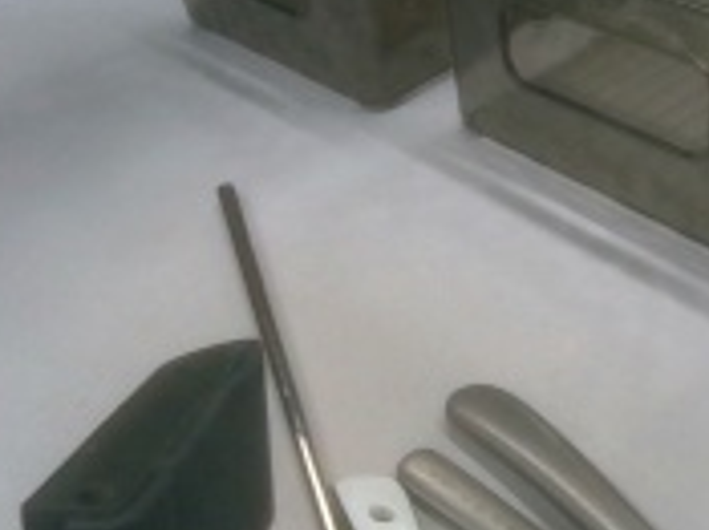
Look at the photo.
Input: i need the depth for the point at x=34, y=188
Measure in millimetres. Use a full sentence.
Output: Seen from the camera, the point at x=34, y=188 lies at a depth of 360 millimetres.
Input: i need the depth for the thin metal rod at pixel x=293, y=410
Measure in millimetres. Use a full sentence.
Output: Seen from the camera, the thin metal rod at pixel x=293, y=410 lies at a depth of 244 millimetres.
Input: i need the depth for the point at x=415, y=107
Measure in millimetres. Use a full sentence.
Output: Seen from the camera, the point at x=415, y=107 lies at a depth of 357 millimetres.
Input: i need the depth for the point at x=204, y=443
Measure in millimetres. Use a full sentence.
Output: Seen from the camera, the point at x=204, y=443 lies at a depth of 80 millimetres.
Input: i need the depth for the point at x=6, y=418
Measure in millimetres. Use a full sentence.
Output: Seen from the camera, the point at x=6, y=418 lies at a depth of 266 millimetres.
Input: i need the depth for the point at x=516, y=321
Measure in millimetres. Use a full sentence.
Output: Seen from the camera, the point at x=516, y=321 lies at a depth of 255 millimetres.
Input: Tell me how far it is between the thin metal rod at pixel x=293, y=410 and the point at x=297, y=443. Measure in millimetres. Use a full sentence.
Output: The vector from the thin metal rod at pixel x=293, y=410 to the point at x=297, y=443 has a length of 12 millimetres.
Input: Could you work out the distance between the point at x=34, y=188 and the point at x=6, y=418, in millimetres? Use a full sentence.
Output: As the crow flies, the point at x=34, y=188 to the point at x=6, y=418 is 121 millimetres.
